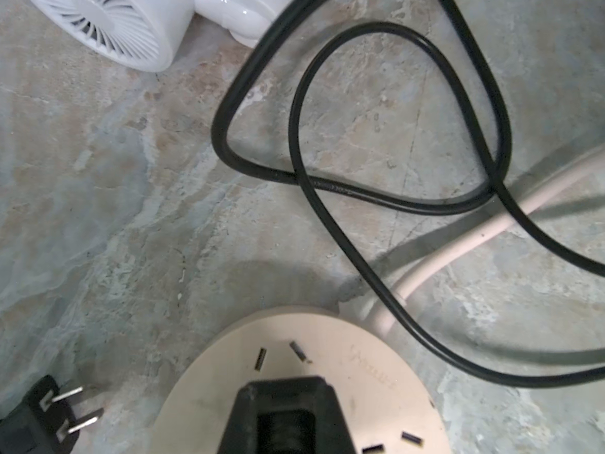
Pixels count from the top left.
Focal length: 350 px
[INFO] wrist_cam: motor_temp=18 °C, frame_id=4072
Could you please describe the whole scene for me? A grey and beige marbled surface fills the background, with a black cable looping across it and a pale cable running to a round cream outlet block. A black two-pronged plug lies at the lower left, and part of a glossy white object with a slotted grille shows at the top left. A dark gripper-like part reaches in from the bottom edge, over the outlet block.
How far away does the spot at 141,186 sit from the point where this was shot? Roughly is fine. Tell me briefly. Roughly 6 inches.
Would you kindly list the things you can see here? I can see a black plug, a black cable, a pale cable, a round cream outlet block and part of a white vented object.
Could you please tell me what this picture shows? It shows a marbled surface seen from above, with cables, a plug and a round cream-coloured power outlet block lying on it.
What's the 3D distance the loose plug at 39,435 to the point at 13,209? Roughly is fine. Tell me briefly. Straight line: 4 inches.
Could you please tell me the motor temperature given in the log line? 18 °C
